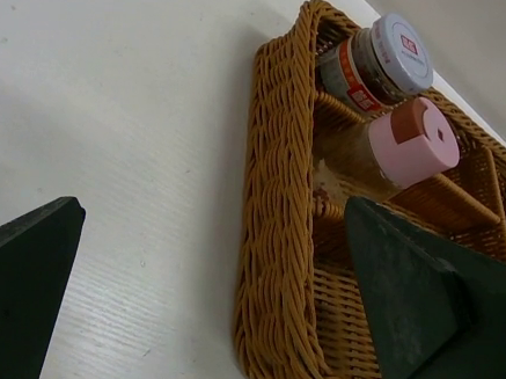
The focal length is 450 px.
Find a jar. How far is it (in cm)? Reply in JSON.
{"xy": [387, 155], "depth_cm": 26.8}
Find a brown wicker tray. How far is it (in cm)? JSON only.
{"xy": [301, 335], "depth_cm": 21.5}
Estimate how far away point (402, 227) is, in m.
0.111
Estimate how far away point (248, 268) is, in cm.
27.1
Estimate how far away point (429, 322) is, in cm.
9.1
